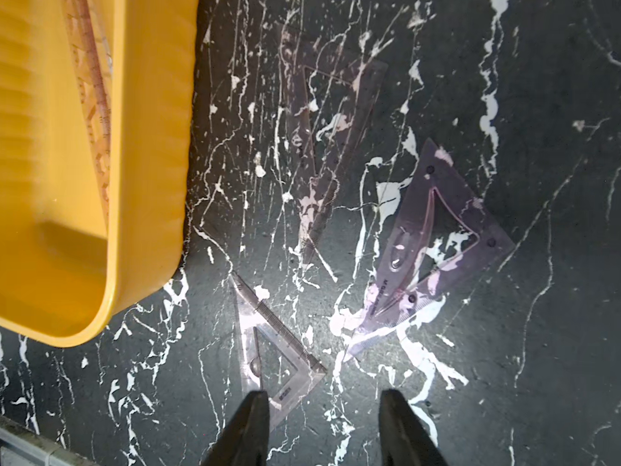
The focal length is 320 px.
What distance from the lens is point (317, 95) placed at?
0.597 ft

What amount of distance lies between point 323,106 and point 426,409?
0.17 m

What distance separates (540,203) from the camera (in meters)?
0.15

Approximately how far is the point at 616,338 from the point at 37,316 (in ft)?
1.05

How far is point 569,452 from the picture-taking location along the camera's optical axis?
0.16 meters

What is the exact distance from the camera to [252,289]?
0.704 feet

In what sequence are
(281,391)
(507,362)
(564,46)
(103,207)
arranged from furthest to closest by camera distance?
(103,207), (281,391), (507,362), (564,46)

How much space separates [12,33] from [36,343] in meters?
0.24

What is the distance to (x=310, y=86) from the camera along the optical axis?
0.599ft

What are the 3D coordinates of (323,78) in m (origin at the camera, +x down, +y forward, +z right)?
(-0.083, 0.179, 0.008)

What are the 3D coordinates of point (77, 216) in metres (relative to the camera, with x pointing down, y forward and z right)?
(-0.012, 0.254, -0.179)

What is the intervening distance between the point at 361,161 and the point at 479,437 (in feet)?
0.52

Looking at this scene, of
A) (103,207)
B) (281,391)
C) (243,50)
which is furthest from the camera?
(103,207)

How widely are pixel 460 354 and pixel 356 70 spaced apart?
6.22 inches

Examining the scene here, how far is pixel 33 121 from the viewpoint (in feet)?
0.82

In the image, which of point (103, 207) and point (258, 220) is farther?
point (103, 207)

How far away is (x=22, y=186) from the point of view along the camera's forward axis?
0.25 m

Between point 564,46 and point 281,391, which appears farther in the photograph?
point 281,391

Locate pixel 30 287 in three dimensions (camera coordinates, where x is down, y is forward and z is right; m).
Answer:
(0.035, 0.228, -0.191)

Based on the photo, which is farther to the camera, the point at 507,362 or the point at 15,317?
the point at 15,317

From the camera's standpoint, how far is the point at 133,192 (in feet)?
0.54

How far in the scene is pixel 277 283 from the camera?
207mm

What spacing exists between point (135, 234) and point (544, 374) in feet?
0.74
